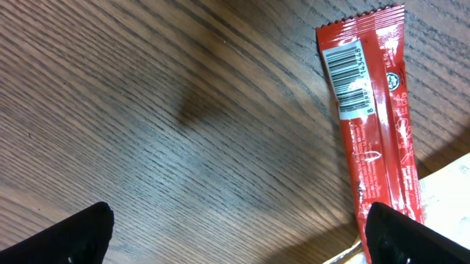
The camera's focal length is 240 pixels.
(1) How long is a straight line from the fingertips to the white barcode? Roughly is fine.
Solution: 81 mm
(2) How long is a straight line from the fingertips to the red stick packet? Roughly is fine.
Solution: 91 mm
